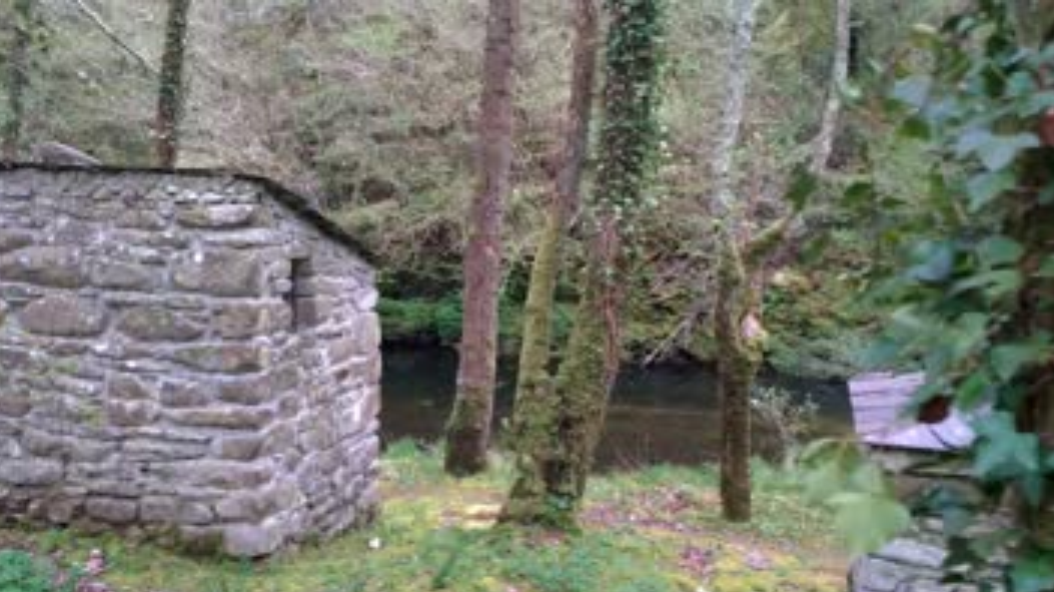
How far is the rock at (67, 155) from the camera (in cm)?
600.4
